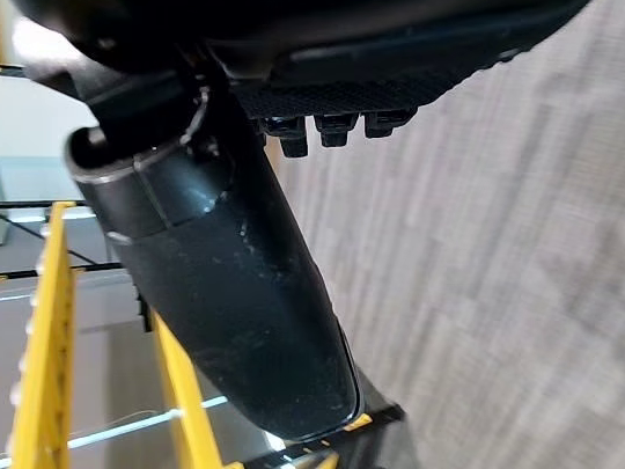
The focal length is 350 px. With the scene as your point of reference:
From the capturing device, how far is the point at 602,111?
0.569 meters

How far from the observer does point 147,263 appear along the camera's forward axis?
0.195 ft

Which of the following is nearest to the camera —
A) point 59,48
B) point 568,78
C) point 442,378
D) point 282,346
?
point 59,48

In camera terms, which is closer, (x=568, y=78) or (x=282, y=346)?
(x=282, y=346)

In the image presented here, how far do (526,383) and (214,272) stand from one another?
0.830 meters

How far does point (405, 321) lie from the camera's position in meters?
0.976

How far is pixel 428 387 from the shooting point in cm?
92.0

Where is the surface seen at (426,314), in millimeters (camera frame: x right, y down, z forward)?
(291, 205, 914)

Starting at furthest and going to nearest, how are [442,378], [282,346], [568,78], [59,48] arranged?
[442,378], [568,78], [282,346], [59,48]

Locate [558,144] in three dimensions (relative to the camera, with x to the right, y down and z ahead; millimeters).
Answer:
(424, -157, 628)

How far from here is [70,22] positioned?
0.044m

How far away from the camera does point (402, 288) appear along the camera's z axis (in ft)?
3.223

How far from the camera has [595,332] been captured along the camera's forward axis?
600 millimetres

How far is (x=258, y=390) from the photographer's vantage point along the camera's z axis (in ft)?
0.252

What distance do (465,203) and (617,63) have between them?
0.335 meters

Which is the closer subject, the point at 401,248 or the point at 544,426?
the point at 544,426

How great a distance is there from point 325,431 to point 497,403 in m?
0.835

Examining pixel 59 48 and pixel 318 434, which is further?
pixel 318 434

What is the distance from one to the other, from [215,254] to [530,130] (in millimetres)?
760

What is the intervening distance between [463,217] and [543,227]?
0.544 feet

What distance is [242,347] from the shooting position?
7.0 centimetres

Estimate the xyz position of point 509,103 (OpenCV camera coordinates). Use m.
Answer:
(0.378, -0.252, 0.696)
